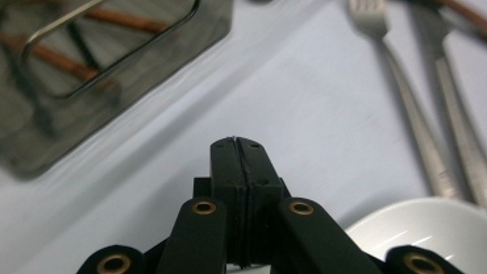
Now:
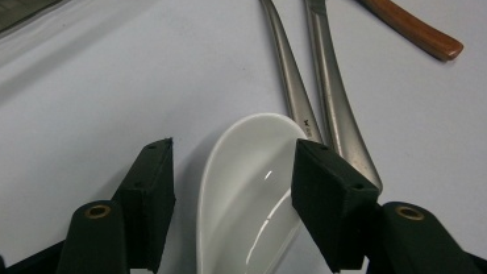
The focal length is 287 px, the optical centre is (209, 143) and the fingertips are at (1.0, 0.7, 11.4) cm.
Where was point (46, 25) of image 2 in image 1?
[186, 77]
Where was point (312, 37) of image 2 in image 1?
[434, 83]
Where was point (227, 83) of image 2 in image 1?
[353, 132]
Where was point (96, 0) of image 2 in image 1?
[225, 52]
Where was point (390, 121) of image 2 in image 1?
out of view
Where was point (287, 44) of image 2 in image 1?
[408, 88]
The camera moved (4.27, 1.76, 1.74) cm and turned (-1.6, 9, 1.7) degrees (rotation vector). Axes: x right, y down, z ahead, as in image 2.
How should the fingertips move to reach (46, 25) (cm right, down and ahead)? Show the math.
Match in image 1: (186, 77)
Lens distortion: small
Without the rotation = (186, 77) rotated by (1.6, -9, -1.7) degrees = (137, 68)
Parallax in x = 137 - 46 = 91 px
Pixels from centre = 137 - 209 = -72 px
Depth = (focal length * move right - pixels from centre * move ahead) / parallax = (287 * 4.27 - (-72) * 1.74) / 91 = (1225.49 - (-125.28)) / 91 = 1350.77 / 91 = 14.8 cm
Right of the camera = (x - centre x) * depth / focal length = (46 - 209) * 14.8 / 287 = -8.4 cm
Down from the camera = (y - centre y) * depth / focal length = (25 - 143) * 14.8 / 287 = -6.1 cm
From the fingertips = (right, down, depth) - fingertips = (-8.4, -6.1, 14.8) - (1.0, 0.7, 11.4) = (-9.4, -6.8, 3.4) cm
Between the fingers? no
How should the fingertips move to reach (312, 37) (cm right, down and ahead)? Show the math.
Match in image 1: (434, 83)
Lens distortion: small
Without the rotation = (434, 83) rotated by (1.6, -9, -1.7) degrees = (368, 76)
Parallax in x = 368 - 312 = 56 px
Pixels from centre = 368 - 209 = 159 px
Depth = (focal length * move right - pixels from centre * move ahead) / parallax = (287 * 4.27 - 159 * 1.74) / 56 = (1225.49 - 276.66) / 56 = 948.83 / 56 = 16.9 cm
Right of the camera = (x - centre x) * depth / focal length = (312 - 209) * 16.9 / 287 = 6.1 cm
Down from the camera = (y - centre y) * depth / focal length = (37 - 143) * 16.9 / 287 = -6.2 cm
From the fingertips = (right, down, depth) - fingertips = (6.1, -6.2, 16.9) - (1.0, 0.7, 11.4) = (5.1, -6.9, 5.5) cm
Between the fingers? no
